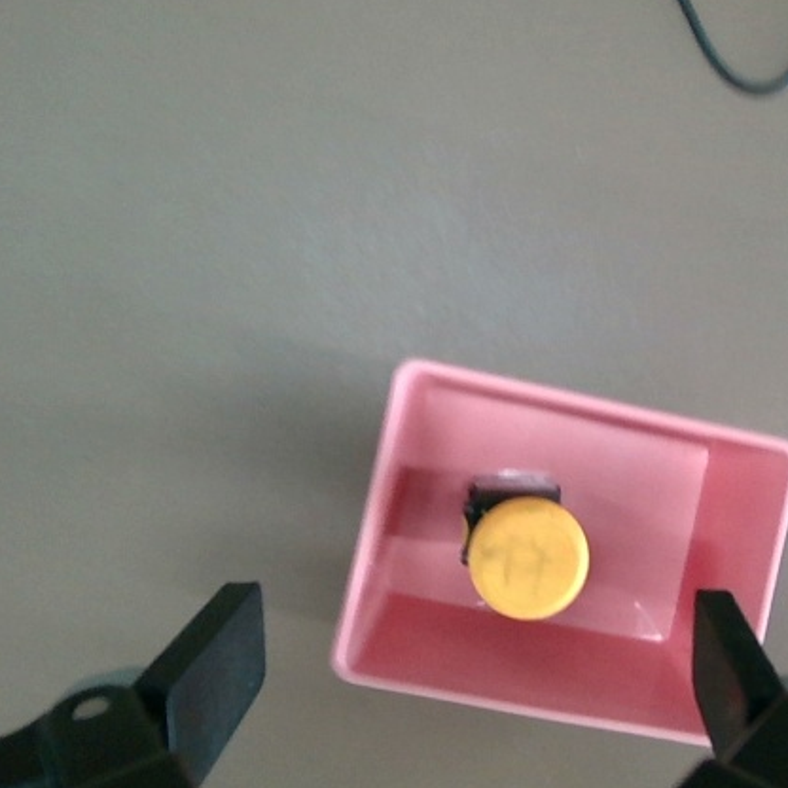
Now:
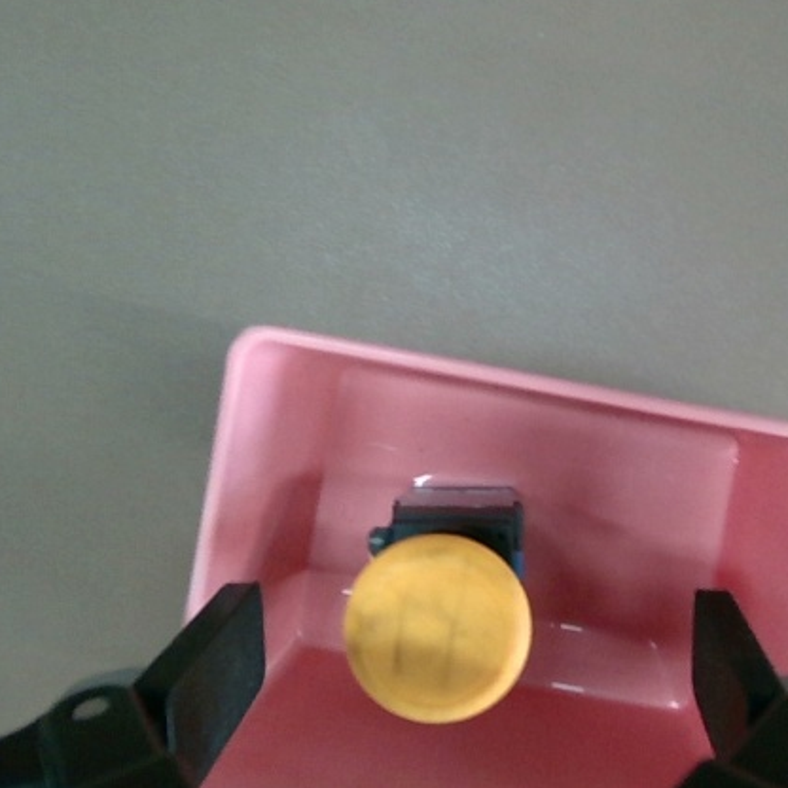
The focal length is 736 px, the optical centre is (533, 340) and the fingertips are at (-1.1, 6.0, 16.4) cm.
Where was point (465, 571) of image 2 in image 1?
[549, 520]
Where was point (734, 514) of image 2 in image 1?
[704, 498]
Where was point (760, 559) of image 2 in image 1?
[722, 532]
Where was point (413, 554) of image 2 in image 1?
[516, 509]
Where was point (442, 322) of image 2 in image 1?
[501, 356]
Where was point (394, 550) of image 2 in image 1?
[503, 507]
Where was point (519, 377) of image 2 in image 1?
[566, 396]
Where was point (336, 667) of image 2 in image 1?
[415, 606]
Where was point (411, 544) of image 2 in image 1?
[515, 502]
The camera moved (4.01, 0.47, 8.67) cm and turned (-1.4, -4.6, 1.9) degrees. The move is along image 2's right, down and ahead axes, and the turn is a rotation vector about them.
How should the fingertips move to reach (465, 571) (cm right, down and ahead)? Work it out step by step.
Same point in image 1: (549, 520)
Lens distortion: small
Without the rotation = (549, 520) rotated by (1.4, 4.6, -1.9) degrees = (614, 500)
Shift in x = 614 - 465 = 149 px
Pixels from centre = 614 - 533 = 81 px
Depth = (focal length * move right - pixels from centre * move ahead) / shift = (736 * 4.01 - 81 * 8.67) / 149 = (2951.36 - 702.27) / 149 = 2249.09 / 149 = 15.1 cm
Right of the camera = (x - centre x) * depth / focal length = (465 - 533) * 15.1 / 736 = -1.4 cm
Down from the camera = (y - centre y) * depth / focal length = (571 - 340) * 15.1 / 736 = 4.7 cm
From the fingertips = (right, down, depth) - fingertips = (-1.4, 4.7, 15.1) - (-1.1, 6.0, 16.4) = (-0.3, -1.3, -1.3) cm
Between the fingers? maybe
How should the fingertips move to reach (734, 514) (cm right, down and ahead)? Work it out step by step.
Same point in image 1: (704, 498)
Lens distortion: small
Without the rotation = (704, 498) rotated by (1.4, 4.6, -1.9) degrees = (772, 476)
Shift in x = 772 - 734 = 38 px
Pixels from centre = 772 - 533 = 239 px
Depth = (focal length * move right - pixels from centre * move ahead) / shift = (736 * 4.01 - 239 * 8.67) / 38 = (2951.36 - 2072.13) / 38 = 879.23 / 38 = 23.1 cm
Right of the camera = (x - centre x) * depth / focal length = (734 - 533) * 23.1 / 736 = 6.3 cm
Down from the camera = (y - centre y) * depth / focal length = (514 - 340) * 23.1 / 736 = 5.5 cm
From the fingertips = (right, down, depth) - fingertips = (6.3, 5.5, 23.1) - (-1.1, 6.0, 16.4) = (7.4, -0.5, 6.7) cm
Between the fingers? no
